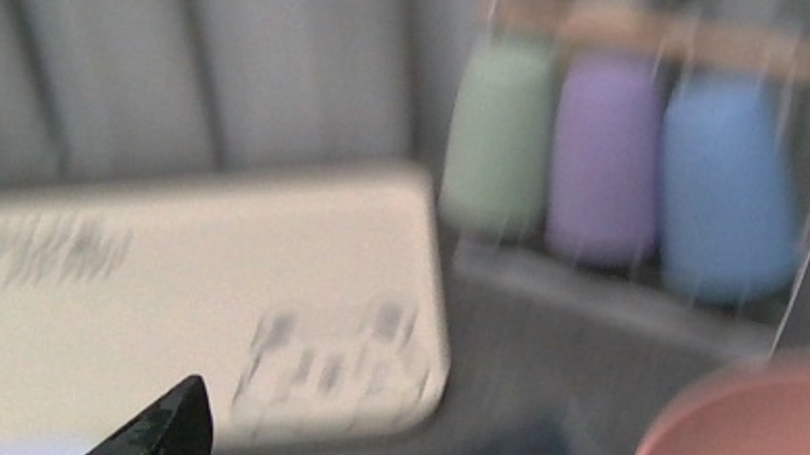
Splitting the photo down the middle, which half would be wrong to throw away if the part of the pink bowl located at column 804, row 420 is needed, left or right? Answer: right
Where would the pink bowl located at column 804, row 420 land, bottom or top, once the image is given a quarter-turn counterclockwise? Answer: top
